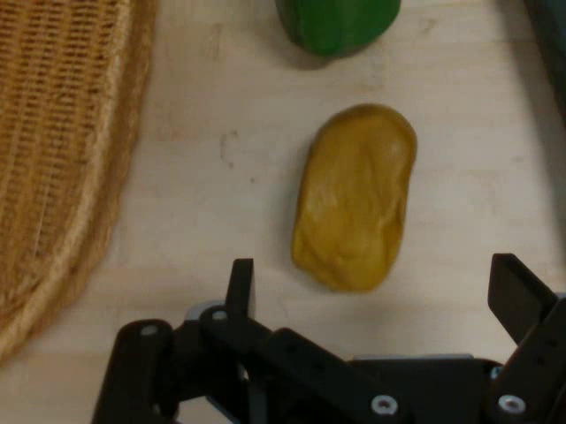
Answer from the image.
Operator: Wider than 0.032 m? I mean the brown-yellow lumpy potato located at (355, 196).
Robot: yep
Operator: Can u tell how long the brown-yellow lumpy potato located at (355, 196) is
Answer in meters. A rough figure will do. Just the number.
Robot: 0.10
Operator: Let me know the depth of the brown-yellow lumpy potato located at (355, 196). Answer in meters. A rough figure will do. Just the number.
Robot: 0.26
